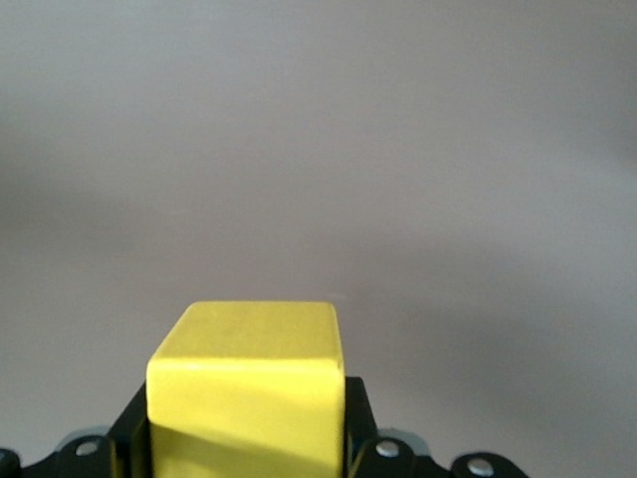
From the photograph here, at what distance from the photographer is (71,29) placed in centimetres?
39.2

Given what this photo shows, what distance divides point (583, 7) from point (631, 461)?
1.238ft

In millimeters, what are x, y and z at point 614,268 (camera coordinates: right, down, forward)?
(236, 23, 418)

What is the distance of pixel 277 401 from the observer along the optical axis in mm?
135

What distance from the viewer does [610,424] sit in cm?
44.8

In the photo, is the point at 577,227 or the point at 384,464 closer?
the point at 384,464

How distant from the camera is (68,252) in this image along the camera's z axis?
43.5cm

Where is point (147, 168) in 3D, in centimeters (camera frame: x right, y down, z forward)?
(-14.3, -5.9, 41.5)

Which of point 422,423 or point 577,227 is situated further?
point 422,423

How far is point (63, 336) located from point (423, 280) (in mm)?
325

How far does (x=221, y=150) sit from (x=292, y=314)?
26.5cm

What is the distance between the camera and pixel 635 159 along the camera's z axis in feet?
1.304

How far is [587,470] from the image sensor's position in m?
0.459

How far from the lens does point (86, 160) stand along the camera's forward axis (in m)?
0.416

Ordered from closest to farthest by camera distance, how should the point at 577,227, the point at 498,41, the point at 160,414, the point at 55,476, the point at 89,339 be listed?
1. the point at 55,476
2. the point at 160,414
3. the point at 498,41
4. the point at 577,227
5. the point at 89,339

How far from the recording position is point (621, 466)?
457 millimetres

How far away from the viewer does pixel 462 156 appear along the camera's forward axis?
0.402m

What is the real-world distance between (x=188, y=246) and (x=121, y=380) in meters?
0.146

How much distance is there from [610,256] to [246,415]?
1.238 ft

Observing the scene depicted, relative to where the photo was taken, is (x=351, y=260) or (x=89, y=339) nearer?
(x=351, y=260)

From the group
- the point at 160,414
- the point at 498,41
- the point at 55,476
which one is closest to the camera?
the point at 55,476

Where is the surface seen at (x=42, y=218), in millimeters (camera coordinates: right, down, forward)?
(-241, -18, 429)
